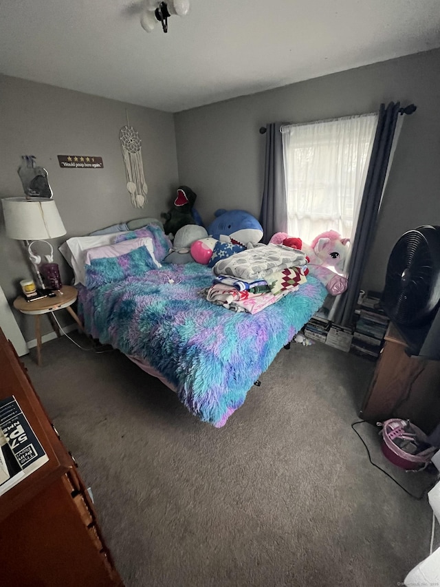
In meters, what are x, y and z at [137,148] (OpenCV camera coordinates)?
(-0.91, -1.61, 2.70)

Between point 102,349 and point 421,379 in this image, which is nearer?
point 421,379

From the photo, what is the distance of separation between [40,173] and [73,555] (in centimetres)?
252

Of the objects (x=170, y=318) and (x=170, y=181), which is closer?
(x=170, y=318)

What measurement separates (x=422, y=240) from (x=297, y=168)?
1.43 metres

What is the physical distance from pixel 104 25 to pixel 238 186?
171 centimetres

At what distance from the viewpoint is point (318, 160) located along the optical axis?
2119 millimetres

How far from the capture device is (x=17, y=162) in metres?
1.97

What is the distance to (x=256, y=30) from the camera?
1335 mm

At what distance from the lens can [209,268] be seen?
240 centimetres

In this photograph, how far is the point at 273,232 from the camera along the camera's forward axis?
2.57m

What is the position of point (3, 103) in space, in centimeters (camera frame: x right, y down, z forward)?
(-163, -143, 184)

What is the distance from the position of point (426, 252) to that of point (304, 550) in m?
1.42

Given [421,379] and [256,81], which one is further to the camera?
[256,81]

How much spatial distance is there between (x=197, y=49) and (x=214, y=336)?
1767mm

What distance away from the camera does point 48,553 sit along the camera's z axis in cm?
64

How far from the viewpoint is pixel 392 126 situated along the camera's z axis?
1.70 metres

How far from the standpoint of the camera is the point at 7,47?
1429 mm

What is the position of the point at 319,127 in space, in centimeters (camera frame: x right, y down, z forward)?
(83, -139, 204)

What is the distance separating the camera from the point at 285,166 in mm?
2291

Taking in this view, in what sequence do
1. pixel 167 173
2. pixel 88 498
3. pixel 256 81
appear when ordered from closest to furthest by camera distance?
pixel 88 498 < pixel 256 81 < pixel 167 173

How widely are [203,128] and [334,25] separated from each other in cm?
171

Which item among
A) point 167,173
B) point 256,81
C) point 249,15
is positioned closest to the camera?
point 249,15
